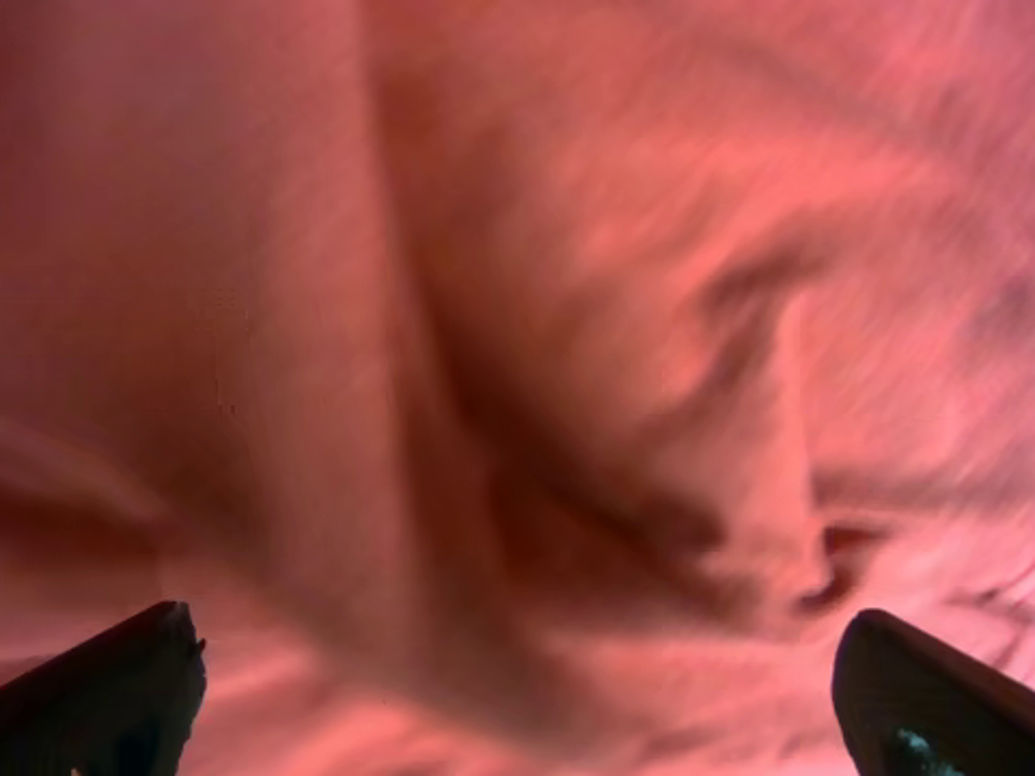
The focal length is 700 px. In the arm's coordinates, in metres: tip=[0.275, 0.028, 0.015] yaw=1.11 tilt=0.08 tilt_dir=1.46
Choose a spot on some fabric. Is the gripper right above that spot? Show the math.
Fabric: at (540, 343)
Going straight down, the gripper lands at: (507, 536)
Gap right in the picture ~ 0.005 m
Gap up in the picture ~ 0.034 m
Picture right, in the arm's axes = (cos(yaw), sin(yaw)) = (cos(1.11), sin(1.11)) = (0.445, 0.896)
Picture up, in the arm's axes = (-sin(yaw), cos(yaw)) = (-0.896, 0.445)
Move = gap right * picture right + gap up * picture up = 0.005 * (0.445, 0.896) + 0.034 * (-0.896, 0.445) = (-0.028, 0.020) m
New position = tip + move = (0.275, 0.028) + (-0.028, 0.020) = (0.247, 0.048) m
Distance to move = sqrt((-0.028)**2 + 0.020**2) = 0.034 m
Lined up (within 0.02 m)? 0.034 >= 0.02, so no
